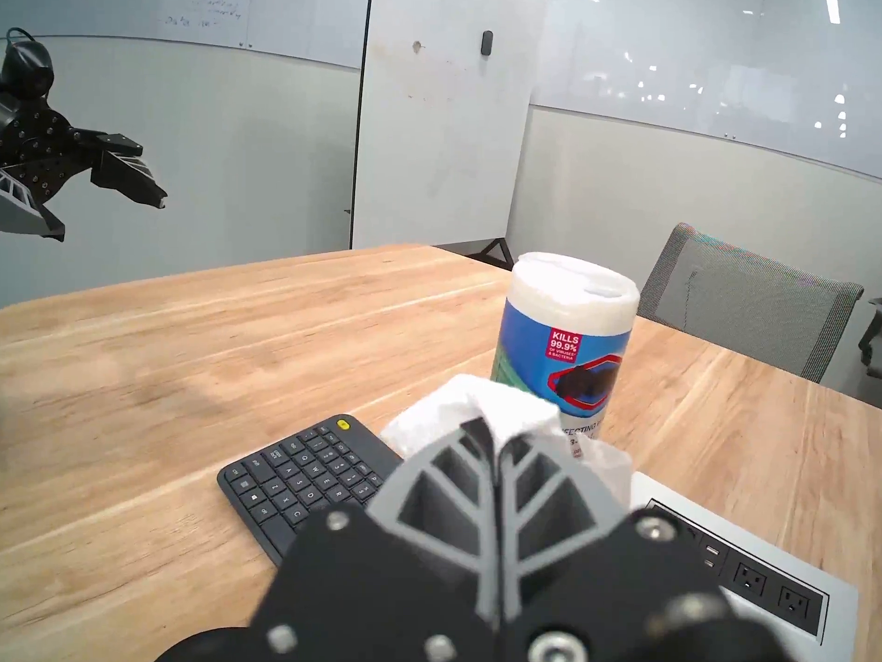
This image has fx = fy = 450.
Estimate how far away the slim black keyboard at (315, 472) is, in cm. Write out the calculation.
Physical span ≈ 13.6 cm
Edges: (244, 521), (373, 433)
Apparent span = √((373 − 244)² + (521 − 433)²) = 156 px
Distance from the camera = focal length × physical span / apparent span = 450 × 13.6 / 156 = 39.2 cm
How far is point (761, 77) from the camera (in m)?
2.076
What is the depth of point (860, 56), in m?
1.781
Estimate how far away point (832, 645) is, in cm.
29.2
